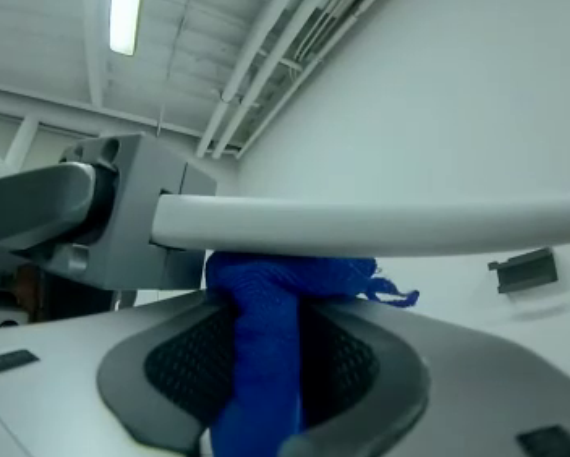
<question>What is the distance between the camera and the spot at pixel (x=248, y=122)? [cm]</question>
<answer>237 cm.</answer>
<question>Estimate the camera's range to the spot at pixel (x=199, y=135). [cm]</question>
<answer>235 cm.</answer>
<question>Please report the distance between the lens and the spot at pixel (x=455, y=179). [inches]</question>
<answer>29 in.</answer>
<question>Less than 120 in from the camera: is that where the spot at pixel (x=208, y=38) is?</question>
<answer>Yes.</answer>
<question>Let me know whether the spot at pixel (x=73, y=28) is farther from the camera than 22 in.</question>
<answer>Yes.</answer>
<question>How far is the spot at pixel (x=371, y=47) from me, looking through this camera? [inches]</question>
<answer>41 in.</answer>
